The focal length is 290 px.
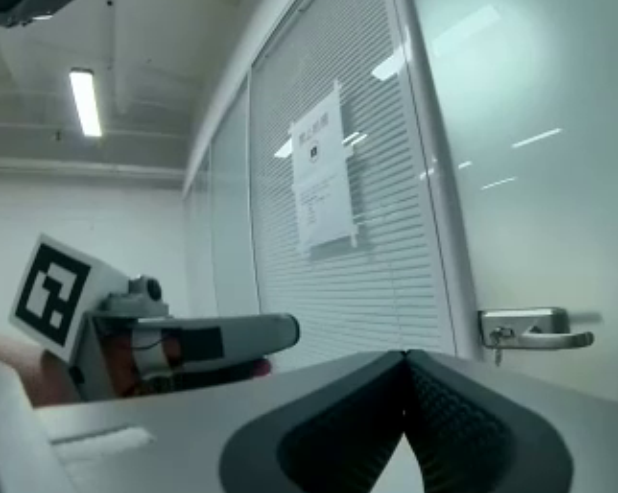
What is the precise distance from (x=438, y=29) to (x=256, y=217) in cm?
111.6

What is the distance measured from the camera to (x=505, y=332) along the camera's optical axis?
0.419 meters

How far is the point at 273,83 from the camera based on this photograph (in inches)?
49.15

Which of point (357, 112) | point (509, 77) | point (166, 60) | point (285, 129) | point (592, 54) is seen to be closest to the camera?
point (592, 54)

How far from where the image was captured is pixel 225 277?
2055 millimetres

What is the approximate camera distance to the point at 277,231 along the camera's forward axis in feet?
3.906

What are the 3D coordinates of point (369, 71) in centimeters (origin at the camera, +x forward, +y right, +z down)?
(66.0, 13.4, -45.3)

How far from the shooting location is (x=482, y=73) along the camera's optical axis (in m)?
0.418

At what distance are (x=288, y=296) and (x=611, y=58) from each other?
3.777 ft

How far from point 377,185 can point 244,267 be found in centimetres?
112.7

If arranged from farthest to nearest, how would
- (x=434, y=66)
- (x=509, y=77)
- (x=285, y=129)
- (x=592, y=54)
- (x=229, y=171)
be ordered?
(x=229, y=171) > (x=285, y=129) > (x=434, y=66) > (x=509, y=77) > (x=592, y=54)

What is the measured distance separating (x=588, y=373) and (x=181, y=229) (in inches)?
185.09

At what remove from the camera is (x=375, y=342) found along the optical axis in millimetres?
710

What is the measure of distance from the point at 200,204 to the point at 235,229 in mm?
1332

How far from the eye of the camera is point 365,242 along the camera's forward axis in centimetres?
70.8

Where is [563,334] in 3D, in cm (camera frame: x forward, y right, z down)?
(30.8, 35.3, 14.6)

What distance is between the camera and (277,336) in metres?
0.197

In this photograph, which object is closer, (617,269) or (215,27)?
(617,269)

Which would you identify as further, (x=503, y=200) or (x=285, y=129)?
(x=285, y=129)

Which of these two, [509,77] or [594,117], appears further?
[509,77]

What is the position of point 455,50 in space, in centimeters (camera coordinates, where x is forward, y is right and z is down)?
(46.1, 28.2, -41.0)

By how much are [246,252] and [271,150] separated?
575 millimetres

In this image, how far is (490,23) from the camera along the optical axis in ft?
1.257
